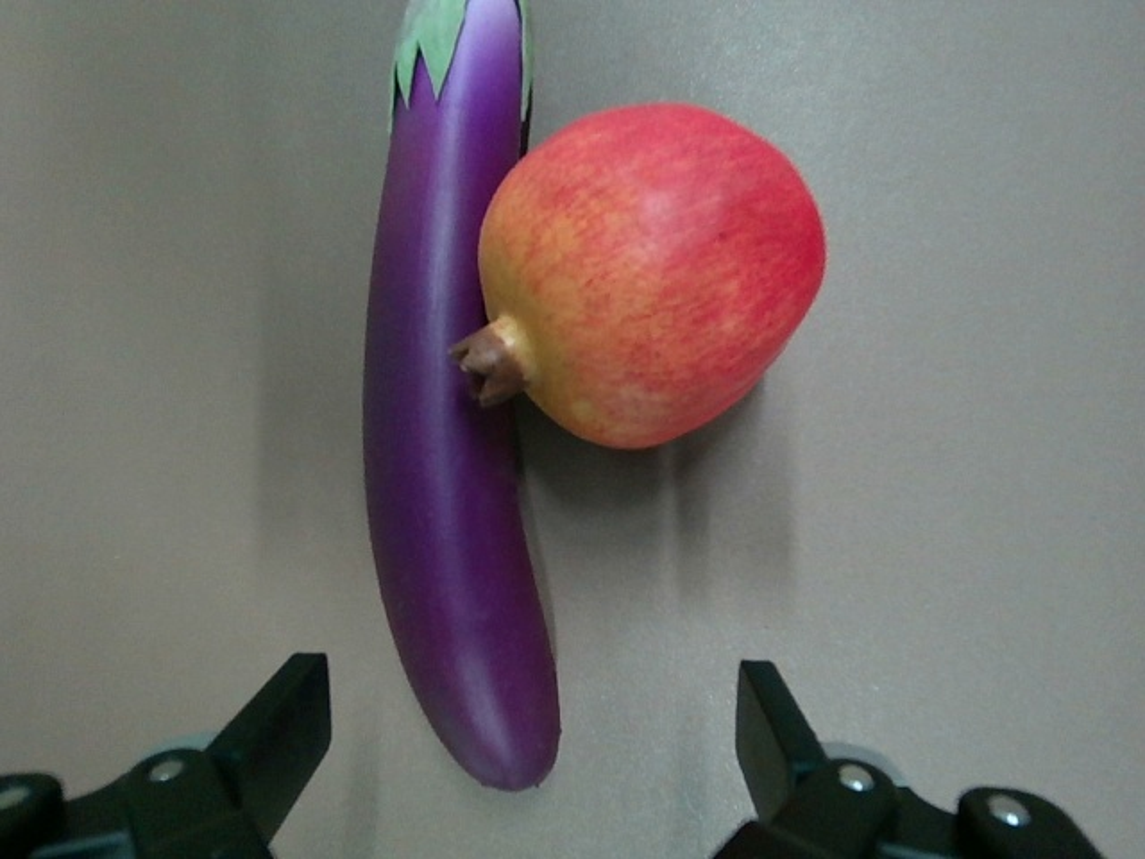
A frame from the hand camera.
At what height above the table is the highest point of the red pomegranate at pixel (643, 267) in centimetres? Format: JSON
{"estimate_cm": 7.5}
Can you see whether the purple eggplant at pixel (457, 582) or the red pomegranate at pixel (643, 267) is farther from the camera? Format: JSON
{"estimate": "purple eggplant"}
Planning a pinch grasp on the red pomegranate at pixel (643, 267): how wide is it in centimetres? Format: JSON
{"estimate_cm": 6.9}
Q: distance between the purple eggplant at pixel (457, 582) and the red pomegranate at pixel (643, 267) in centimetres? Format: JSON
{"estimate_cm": 8.9}
